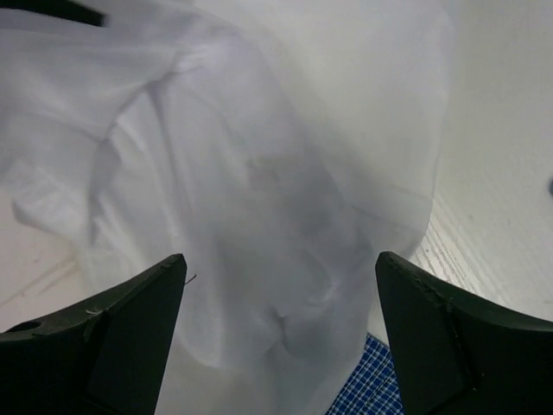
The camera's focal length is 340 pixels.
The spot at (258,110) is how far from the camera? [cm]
24.1 cm.

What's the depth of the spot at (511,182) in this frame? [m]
I'd say 0.200 m.

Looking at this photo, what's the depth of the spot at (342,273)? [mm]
The depth is 224 mm.

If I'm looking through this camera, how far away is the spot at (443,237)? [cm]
I'd estimate 20.9 cm.

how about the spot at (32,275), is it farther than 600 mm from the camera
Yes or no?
no

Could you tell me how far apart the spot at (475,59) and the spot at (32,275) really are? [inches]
The distance is about 14.8 in.

